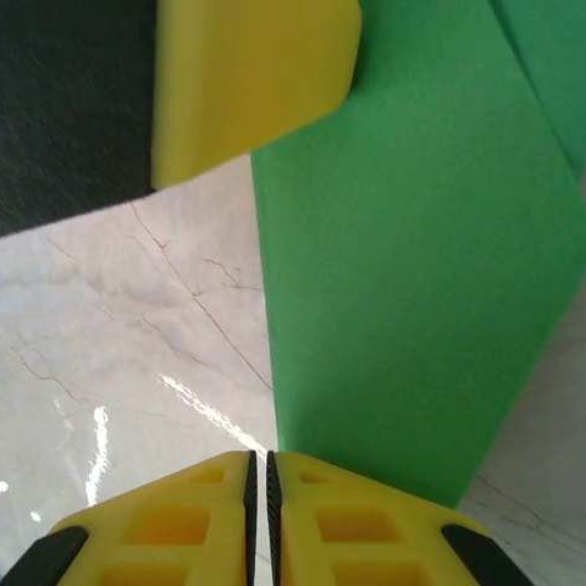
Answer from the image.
Query: Distance between end-effector fingertips and the green paper near (429, 241) in cm?
Result: 5.4 centimeters.
Query: Fingertips to the smooth yellow block near (248, 70), what's the distance in cm?
Result: 7.2 centimeters.
